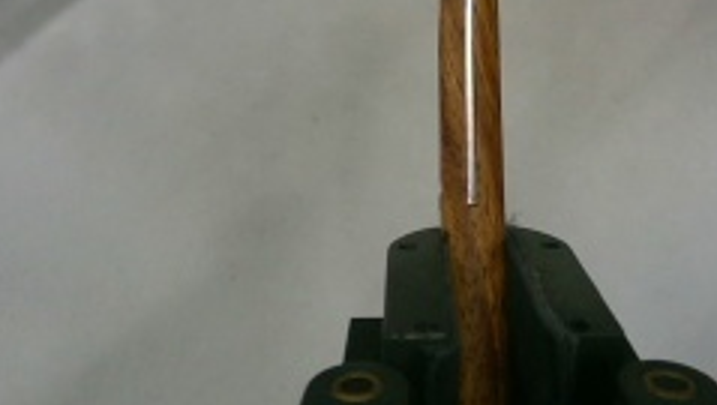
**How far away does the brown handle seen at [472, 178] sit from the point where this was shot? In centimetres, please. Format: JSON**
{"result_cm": 8.9}

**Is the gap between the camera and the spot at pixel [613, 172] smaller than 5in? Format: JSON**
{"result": false}

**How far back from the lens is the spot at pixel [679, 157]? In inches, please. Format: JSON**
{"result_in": 7.0}

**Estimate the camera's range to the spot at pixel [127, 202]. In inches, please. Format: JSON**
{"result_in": 6.7}

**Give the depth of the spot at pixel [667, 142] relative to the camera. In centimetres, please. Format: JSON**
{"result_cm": 18.0}

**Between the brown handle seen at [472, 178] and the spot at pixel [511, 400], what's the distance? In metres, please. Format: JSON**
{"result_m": 0.031}

